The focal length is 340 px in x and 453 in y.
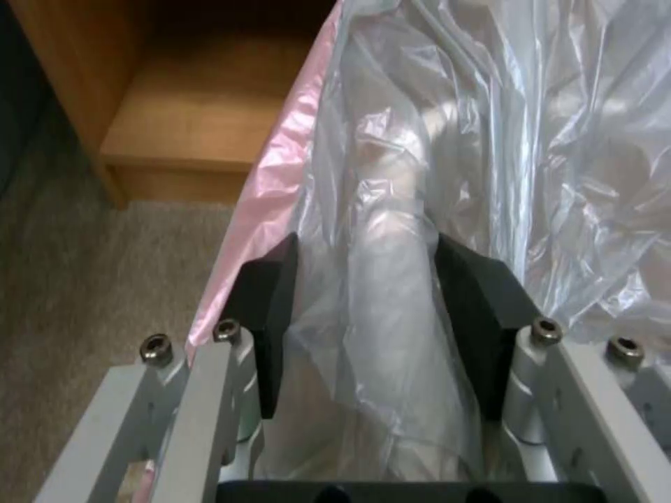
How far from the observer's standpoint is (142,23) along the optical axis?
1.425 ft

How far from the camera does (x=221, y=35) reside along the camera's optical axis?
468 millimetres

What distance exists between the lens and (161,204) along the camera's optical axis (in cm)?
41.5

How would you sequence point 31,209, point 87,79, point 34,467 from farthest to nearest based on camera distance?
point 31,209 > point 87,79 > point 34,467

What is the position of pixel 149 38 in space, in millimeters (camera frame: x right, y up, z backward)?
(-249, 212, -450)

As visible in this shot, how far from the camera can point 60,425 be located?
0.312m

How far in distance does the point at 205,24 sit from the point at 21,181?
0.896 ft

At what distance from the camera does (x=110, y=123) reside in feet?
1.249

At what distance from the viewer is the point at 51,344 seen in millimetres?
339

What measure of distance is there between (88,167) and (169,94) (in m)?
0.128

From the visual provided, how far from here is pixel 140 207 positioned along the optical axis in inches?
16.18

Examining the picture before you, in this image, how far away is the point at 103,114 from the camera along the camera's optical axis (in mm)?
368

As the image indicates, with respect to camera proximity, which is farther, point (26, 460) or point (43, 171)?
point (43, 171)

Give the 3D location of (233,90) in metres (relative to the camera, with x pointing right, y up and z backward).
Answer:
(-0.127, 0.150, -0.423)

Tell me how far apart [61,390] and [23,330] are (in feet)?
0.226

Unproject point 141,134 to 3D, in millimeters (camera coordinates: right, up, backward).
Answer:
(-219, 98, -381)

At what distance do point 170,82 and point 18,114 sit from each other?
18.7cm

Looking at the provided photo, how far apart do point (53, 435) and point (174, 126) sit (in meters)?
0.258

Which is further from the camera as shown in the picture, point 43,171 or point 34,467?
point 43,171

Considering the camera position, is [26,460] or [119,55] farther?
[119,55]

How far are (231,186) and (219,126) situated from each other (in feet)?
0.173

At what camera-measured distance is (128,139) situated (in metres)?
0.376

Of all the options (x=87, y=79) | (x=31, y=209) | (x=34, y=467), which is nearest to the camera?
(x=34, y=467)
